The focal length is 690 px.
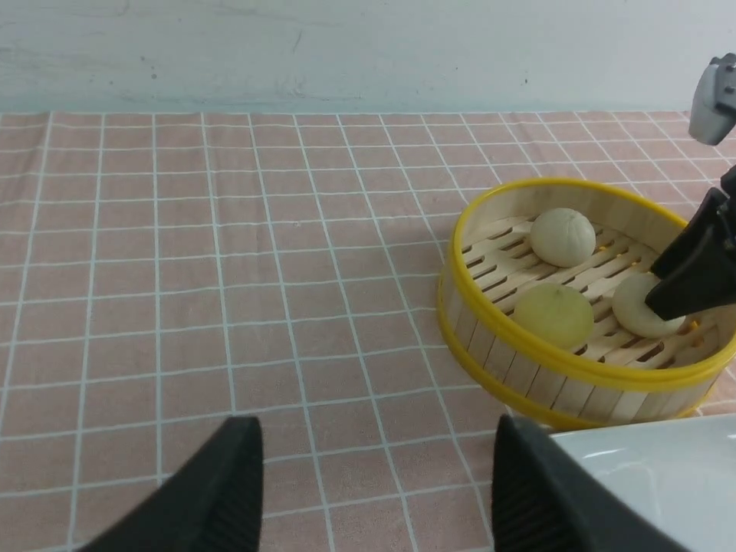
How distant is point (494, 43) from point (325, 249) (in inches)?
13.29

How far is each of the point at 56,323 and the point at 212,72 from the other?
0.339m

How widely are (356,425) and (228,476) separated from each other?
375 millimetres

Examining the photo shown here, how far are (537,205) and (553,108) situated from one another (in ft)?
0.896

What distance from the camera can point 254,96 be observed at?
0.743 m

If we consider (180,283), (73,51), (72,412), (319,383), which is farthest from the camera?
(73,51)

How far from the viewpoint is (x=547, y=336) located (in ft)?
1.599

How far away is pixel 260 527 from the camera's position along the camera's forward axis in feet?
0.385

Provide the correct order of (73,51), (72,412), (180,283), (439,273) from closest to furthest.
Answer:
(72,412), (180,283), (439,273), (73,51)

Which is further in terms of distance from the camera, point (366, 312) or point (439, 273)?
point (439, 273)

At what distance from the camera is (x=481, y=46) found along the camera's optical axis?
0.760 metres

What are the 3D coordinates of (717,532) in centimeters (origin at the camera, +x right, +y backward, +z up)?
(21.9, -43.9, -16.1)

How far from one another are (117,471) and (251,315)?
0.501 ft

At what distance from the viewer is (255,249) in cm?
57.4

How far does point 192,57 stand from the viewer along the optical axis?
0.701 metres

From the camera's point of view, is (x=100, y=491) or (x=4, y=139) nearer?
(x=100, y=491)

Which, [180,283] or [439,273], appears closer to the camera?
[180,283]

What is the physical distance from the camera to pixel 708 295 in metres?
0.459

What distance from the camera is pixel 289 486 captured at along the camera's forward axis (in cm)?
42.2

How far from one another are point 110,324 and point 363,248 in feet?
0.710

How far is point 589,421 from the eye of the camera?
480 millimetres

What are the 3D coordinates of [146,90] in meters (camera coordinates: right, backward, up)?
(-0.228, -0.713, 0.192)

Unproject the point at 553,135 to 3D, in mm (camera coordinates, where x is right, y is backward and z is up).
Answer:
(209, -788, 158)
